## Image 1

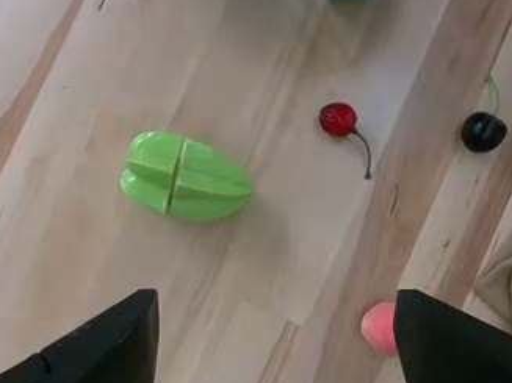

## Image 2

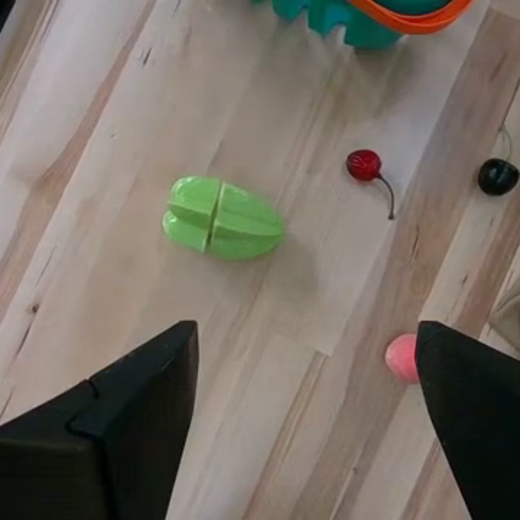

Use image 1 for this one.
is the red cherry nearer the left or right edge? right
